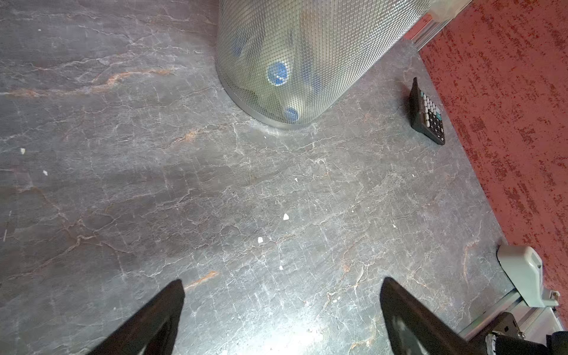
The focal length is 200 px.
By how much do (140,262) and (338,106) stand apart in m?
0.401

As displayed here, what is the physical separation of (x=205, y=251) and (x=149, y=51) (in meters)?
0.274

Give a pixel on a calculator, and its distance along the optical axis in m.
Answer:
[427, 113], 0.502 m

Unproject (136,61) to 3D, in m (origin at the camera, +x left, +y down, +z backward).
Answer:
(0.200, -0.147, -0.274)

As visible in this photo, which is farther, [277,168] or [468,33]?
[468,33]

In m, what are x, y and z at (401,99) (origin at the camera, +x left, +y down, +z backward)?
(-0.313, -0.188, -0.522)

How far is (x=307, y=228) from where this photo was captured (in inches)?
11.60

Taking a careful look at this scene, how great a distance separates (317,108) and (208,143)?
0.164 metres

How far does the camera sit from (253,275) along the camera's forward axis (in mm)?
246

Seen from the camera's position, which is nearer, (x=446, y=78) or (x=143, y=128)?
(x=143, y=128)

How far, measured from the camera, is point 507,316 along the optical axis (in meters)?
0.394

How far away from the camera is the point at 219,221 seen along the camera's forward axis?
0.250 meters

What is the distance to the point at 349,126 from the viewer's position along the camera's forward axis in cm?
40.7

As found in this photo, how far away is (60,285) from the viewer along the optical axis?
0.180 meters

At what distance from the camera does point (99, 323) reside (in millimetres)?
182

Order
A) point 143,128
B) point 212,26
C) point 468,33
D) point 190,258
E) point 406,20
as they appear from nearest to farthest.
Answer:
point 406,20
point 190,258
point 143,128
point 212,26
point 468,33

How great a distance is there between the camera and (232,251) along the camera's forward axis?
245 mm

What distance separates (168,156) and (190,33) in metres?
0.208

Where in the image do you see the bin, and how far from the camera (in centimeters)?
(307, 46), 20.7 centimeters
